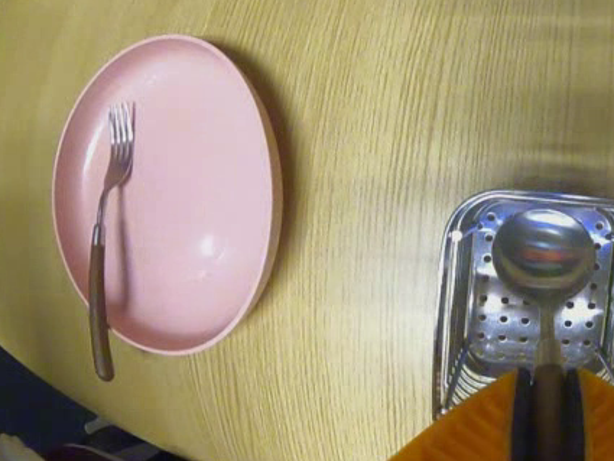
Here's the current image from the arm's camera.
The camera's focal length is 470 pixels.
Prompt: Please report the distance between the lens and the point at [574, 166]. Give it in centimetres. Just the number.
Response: 19.6

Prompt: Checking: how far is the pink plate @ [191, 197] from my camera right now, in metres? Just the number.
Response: 0.284

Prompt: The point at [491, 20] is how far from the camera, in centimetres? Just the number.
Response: 21.0

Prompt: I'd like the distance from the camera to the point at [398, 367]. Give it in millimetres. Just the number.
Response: 240

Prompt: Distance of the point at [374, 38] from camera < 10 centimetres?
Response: no

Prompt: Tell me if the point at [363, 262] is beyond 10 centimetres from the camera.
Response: yes

